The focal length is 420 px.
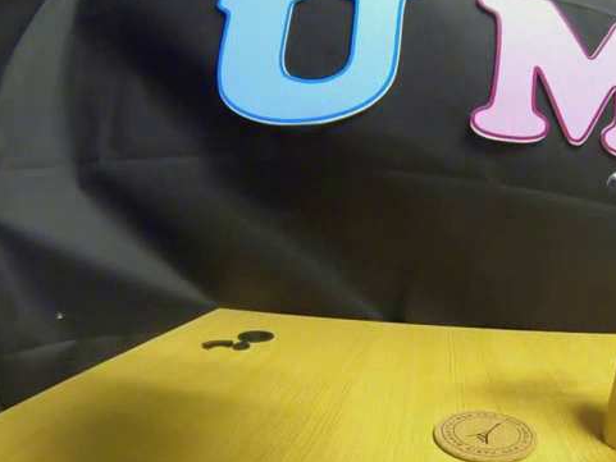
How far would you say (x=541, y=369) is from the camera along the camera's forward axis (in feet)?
1.40

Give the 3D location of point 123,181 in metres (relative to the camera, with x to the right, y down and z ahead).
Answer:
(-0.336, -0.112, 0.685)

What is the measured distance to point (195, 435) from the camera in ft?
1.01

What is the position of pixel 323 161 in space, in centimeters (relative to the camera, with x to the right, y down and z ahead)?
(1.9, -11.9, 62.0)

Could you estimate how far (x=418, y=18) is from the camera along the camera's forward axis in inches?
21.32

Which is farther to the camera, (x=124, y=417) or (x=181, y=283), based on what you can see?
(x=181, y=283)

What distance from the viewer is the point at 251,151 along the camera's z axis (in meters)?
0.64

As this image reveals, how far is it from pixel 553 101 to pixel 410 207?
0.29 metres

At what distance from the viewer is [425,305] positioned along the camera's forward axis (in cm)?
63.3

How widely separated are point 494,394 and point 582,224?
0.36 metres

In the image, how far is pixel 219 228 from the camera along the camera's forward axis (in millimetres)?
692

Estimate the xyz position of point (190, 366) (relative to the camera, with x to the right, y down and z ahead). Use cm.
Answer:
(-15.4, 17.9, 47.0)

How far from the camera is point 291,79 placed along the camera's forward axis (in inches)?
23.22

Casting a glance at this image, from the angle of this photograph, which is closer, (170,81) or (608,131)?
(608,131)

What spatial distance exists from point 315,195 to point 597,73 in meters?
0.50

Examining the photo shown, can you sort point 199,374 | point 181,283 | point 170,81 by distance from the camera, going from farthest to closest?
1. point 181,283
2. point 170,81
3. point 199,374

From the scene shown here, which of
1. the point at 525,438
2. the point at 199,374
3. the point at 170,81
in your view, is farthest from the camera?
the point at 170,81

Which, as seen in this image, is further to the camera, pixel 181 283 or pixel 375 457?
pixel 181 283

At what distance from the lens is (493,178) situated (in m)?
0.56

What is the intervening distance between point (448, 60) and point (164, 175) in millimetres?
494

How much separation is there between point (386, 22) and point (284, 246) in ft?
1.42

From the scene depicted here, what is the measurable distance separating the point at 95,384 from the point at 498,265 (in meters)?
0.60

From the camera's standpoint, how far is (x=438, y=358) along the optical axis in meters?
0.49
